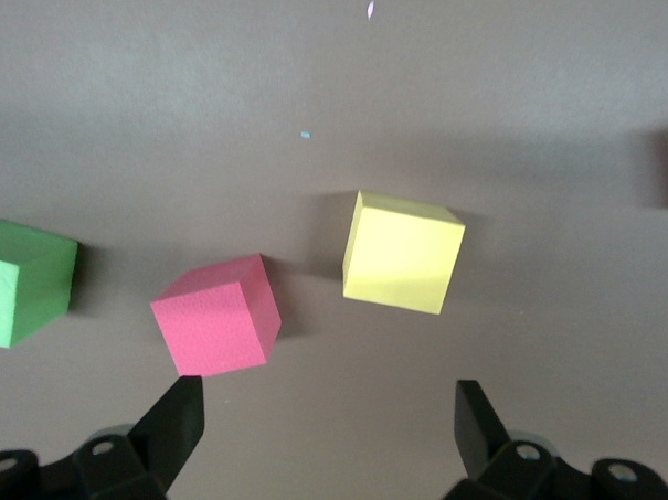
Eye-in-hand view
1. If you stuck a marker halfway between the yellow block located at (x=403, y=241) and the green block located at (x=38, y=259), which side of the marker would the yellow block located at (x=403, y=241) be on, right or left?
Right
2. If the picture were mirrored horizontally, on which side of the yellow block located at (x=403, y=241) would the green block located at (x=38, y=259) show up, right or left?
Right
